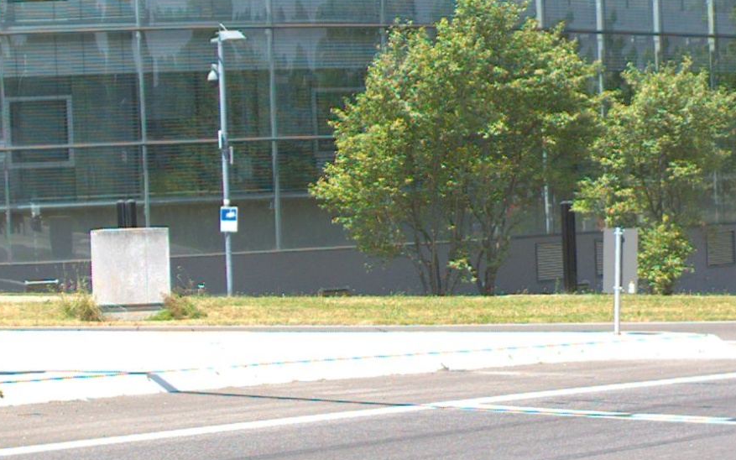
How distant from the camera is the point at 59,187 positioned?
181 ft

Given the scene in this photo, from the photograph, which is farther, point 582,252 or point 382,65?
point 582,252

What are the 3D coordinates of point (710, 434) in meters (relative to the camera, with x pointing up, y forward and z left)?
(-1.49, 20.98, -2.51)

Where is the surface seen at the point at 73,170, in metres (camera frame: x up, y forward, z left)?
(1.12, 55.42, 5.67)

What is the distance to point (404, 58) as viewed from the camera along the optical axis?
5120cm

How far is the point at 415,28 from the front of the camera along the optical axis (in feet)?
169

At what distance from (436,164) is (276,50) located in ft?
19.3

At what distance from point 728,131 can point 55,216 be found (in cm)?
1325

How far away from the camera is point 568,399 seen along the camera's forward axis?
24525 millimetres

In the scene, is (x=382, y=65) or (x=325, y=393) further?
(x=382, y=65)

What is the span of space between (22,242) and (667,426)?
34888 mm

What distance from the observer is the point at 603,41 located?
52377mm

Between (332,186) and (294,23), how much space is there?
15.8 ft

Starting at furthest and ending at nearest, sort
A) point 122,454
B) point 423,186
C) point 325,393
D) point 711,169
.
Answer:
1. point 711,169
2. point 423,186
3. point 325,393
4. point 122,454

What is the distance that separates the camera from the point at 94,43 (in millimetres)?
55360

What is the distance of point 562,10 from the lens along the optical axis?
51.5 m

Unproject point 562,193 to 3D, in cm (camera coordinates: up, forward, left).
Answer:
(67, 5285, -358)

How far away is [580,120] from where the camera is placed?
51454 millimetres

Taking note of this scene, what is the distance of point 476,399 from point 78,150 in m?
32.1

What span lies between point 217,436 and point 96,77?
35.6 m

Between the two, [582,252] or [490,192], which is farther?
[582,252]

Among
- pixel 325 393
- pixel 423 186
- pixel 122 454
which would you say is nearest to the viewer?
pixel 122 454

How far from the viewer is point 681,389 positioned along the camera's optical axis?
26.0 meters
